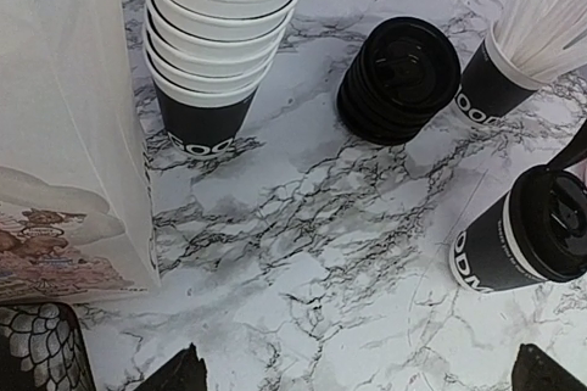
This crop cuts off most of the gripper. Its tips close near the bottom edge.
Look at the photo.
Checking: how far is the cup at (495, 85) from my camera right now?
393 mm

Gripper-to-white paper bag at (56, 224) alignment offset, please.
left by 122 mm, up by 7 mm

Determine how far the end effector tips are from the dark lid at (554, 212).
210 mm

